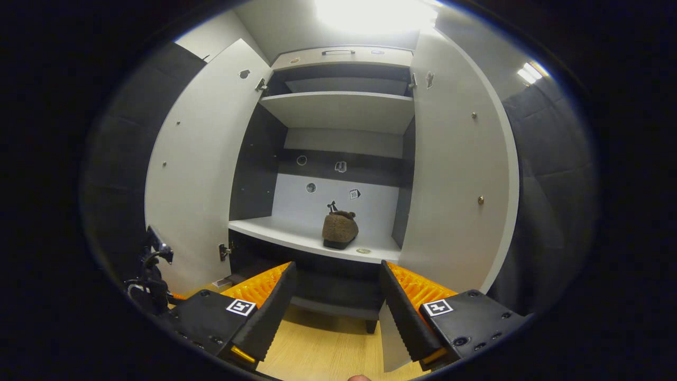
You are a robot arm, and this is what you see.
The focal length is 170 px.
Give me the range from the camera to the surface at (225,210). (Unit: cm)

39.3

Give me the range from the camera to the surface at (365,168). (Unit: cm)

64.0

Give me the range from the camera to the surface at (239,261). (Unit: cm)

43.2

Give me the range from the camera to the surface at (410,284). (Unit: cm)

9.5

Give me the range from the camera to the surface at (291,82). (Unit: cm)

52.5

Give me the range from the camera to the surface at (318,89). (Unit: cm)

57.5

